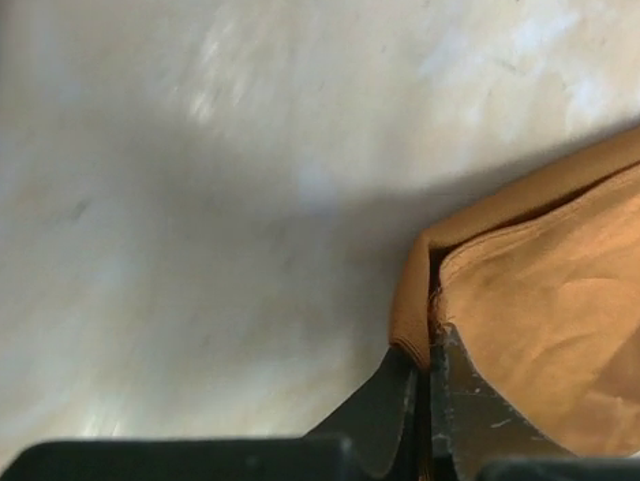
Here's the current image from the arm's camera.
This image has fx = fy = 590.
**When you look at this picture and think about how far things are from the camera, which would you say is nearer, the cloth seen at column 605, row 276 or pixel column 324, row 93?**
Pixel column 324, row 93.

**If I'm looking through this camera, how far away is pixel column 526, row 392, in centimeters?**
20.7 cm.

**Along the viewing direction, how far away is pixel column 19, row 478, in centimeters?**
3.5 cm.

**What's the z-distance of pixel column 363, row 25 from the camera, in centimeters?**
11.5 cm.

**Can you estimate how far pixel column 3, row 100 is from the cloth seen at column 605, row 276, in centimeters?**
18.4 cm.

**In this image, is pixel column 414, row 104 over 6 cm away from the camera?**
Yes.

